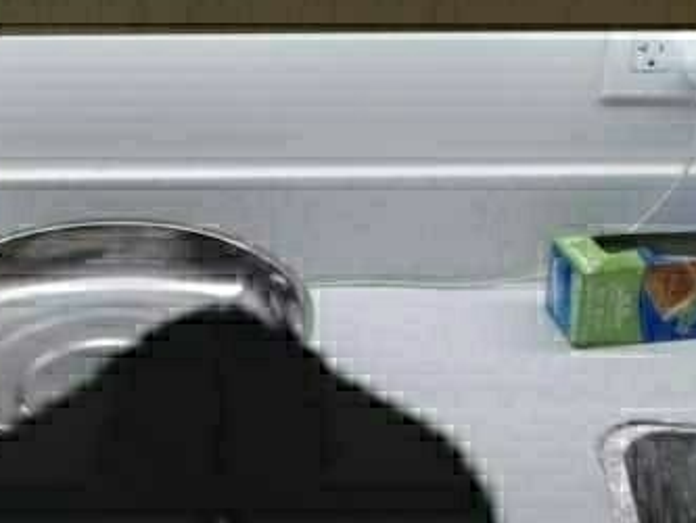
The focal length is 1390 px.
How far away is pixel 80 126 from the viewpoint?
0.979 metres

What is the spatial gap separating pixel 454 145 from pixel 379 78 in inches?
2.95

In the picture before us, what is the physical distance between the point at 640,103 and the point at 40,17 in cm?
51.1

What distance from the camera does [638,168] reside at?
1.025 metres

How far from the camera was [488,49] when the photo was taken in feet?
3.221

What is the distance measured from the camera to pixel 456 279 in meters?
1.047

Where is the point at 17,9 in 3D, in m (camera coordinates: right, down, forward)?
(-0.150, -0.115, 0.627)

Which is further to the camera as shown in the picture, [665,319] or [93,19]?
[665,319]

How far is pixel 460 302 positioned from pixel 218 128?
0.711 ft

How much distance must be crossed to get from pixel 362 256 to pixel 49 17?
442mm

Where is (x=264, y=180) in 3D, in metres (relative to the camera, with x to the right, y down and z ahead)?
(-0.060, -0.058, 0.999)

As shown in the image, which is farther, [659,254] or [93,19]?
[659,254]

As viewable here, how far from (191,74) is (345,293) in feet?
0.651

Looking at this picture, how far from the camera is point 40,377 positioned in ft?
2.956

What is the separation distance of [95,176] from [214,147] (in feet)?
0.287

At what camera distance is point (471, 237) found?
1032 mm

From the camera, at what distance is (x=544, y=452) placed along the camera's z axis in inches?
33.80

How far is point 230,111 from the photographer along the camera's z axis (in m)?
0.985

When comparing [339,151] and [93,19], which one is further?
[339,151]

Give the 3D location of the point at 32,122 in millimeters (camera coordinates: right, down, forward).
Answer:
(-223, -99, 974)

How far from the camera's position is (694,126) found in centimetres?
101.7
